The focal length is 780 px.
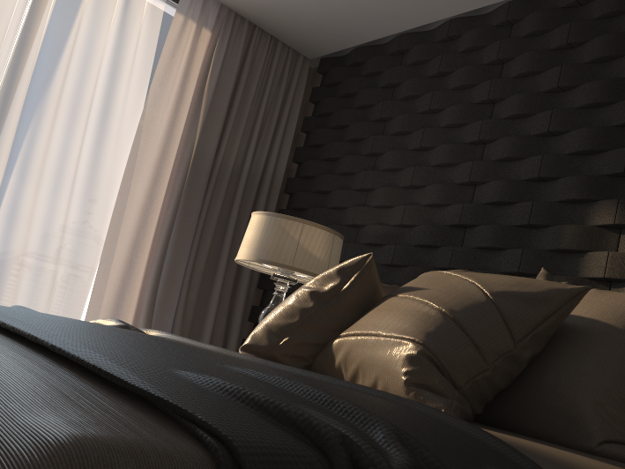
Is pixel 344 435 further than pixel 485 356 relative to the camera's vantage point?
No

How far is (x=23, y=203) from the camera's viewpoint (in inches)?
152

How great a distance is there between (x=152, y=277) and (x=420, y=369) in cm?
267

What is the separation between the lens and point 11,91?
378 cm

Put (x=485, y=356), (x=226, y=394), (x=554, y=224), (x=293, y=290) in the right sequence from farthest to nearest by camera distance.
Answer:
(x=293, y=290), (x=554, y=224), (x=485, y=356), (x=226, y=394)

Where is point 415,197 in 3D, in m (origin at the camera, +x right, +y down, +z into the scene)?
(0.50, -0.18, 3.74)

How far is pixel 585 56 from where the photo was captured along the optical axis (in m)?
3.07

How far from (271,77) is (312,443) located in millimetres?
4066

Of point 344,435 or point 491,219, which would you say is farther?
point 491,219

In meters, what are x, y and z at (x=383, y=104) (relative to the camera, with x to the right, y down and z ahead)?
(0.38, -0.70, 4.14)

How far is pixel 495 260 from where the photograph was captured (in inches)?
125

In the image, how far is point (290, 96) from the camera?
15.9 ft

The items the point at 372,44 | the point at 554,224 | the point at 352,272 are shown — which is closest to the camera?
the point at 352,272

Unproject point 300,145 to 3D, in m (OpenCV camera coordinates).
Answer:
(-0.07, -0.56, 4.92)

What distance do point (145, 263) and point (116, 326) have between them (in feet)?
7.13

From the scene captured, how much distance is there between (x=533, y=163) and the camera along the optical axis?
3.11 meters

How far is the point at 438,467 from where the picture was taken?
93 centimetres

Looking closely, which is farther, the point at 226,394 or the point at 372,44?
the point at 372,44

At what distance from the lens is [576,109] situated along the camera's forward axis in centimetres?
303

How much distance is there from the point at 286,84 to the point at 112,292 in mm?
1653

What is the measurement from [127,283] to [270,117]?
4.47 feet

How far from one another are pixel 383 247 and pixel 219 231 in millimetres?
1219

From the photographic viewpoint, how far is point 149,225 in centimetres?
422
